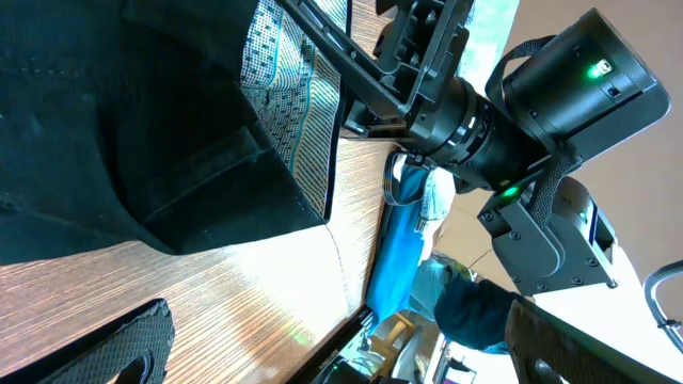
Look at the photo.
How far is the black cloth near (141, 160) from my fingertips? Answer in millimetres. About 162mm
